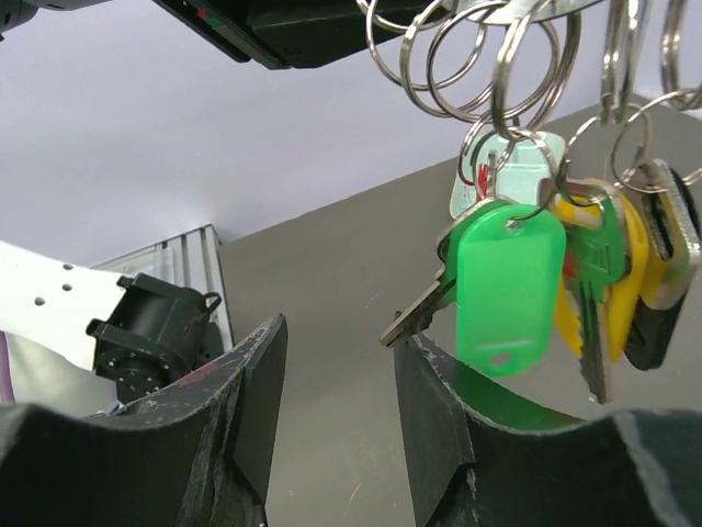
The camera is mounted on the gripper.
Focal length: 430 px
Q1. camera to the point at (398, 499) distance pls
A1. The depth is 332 mm.

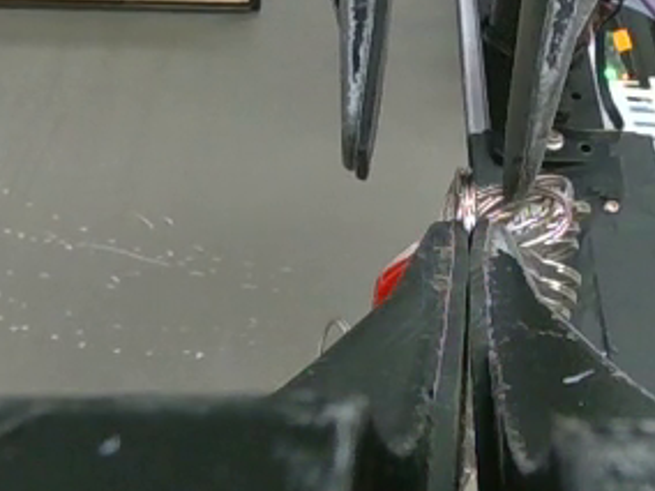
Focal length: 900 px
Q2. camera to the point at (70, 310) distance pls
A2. The depth is 444 mm.

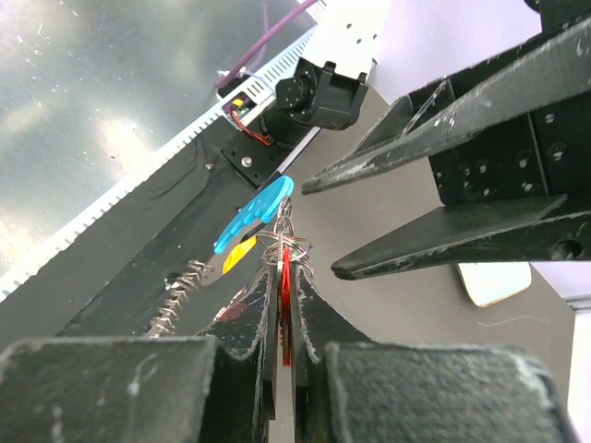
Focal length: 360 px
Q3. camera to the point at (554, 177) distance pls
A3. The depth is 140 mm.

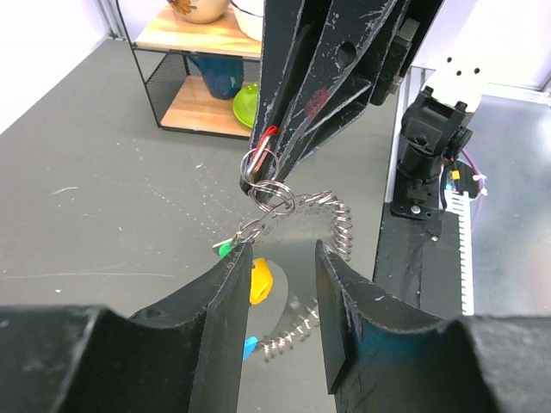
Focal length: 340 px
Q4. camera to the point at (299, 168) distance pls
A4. The depth is 571 mm.

